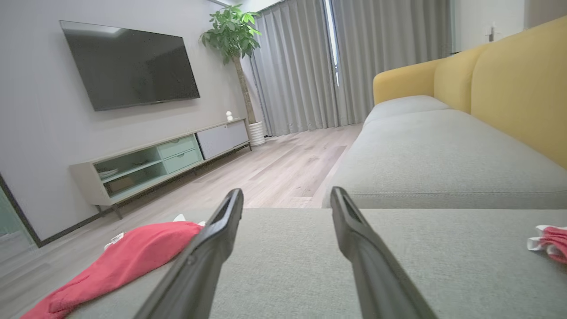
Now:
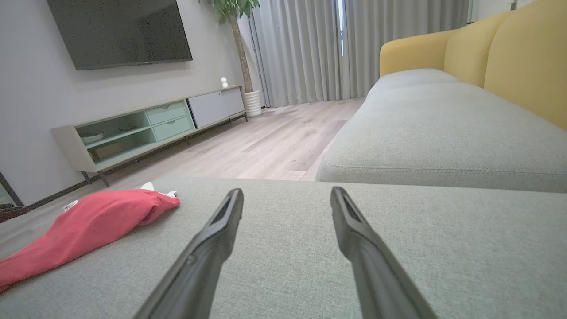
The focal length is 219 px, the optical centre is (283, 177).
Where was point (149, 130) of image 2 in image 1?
[160, 163]
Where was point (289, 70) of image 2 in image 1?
[289, 102]
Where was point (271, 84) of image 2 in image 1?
[273, 115]
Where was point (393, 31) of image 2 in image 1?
[383, 62]
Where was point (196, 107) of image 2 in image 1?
[203, 140]
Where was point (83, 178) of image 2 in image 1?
[97, 211]
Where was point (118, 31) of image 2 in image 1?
[134, 75]
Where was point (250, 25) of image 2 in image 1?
[252, 63]
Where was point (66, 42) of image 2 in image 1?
[86, 87]
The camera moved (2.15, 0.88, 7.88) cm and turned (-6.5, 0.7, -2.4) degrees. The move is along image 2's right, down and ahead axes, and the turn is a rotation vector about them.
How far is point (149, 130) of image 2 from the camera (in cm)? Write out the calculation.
In image 1: (160, 163)
Lens distortion: small
Without the rotation = (160, 163) rotated by (6.5, -0.7, 2.4) degrees = (156, 132)
Shift in x = 156 - 149 = 7 px, too small to triangulate
Depth ≈ 195.3 cm
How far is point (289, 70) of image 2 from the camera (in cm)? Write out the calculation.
In image 1: (289, 102)
Lens distortion: small
Without the rotation = (289, 102) rotated by (6.5, -0.7, 2.4) degrees = (290, 73)
Shift in y = 73 - 70 = 3 px, too small to triangulate
Depth ≈ 359.5 cm
